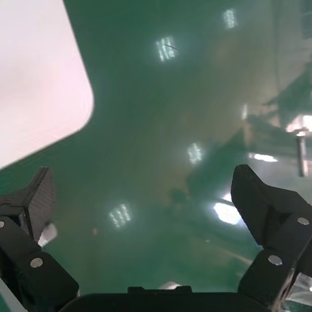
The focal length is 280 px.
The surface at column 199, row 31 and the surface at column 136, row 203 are 17 inches apart.
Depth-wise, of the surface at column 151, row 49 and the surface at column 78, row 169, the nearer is the surface at column 78, row 169.
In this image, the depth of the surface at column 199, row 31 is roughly 27 inches.
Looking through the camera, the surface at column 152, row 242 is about 24 inches away.
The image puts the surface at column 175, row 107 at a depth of 25 inches.
